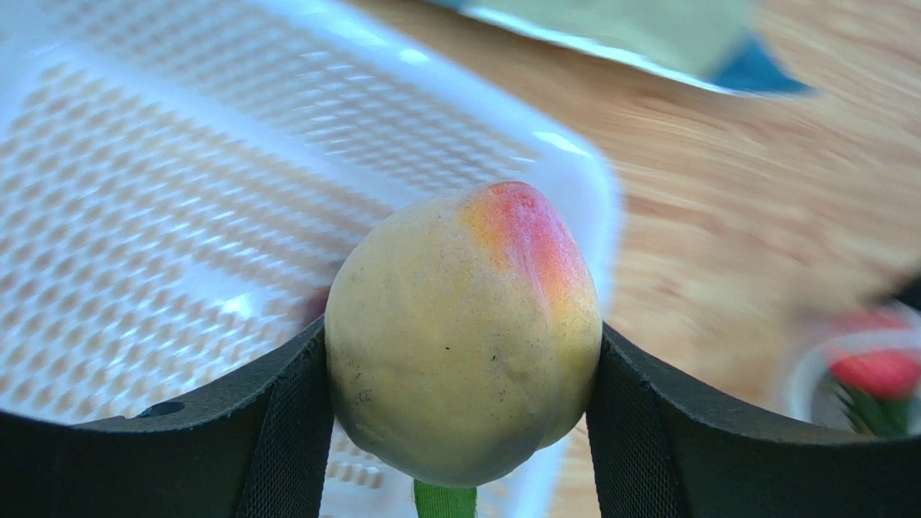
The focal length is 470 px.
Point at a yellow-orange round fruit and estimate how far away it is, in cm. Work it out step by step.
Position in the image: (454, 313)
Endpoints: (426, 200), (497, 478)
Size in the image = √((497 − 426)² + (478 − 200)²) = 287 px
Actual size ≈ 7.0 cm
Distance = focal length × actual size ÷ size in the image = 470 × 7.0 ÷ 287 = 11.5 cm
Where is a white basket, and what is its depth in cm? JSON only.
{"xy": [162, 216], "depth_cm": 26.4}
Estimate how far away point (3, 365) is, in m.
0.234
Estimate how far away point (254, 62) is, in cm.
23.5
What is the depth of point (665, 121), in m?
0.397
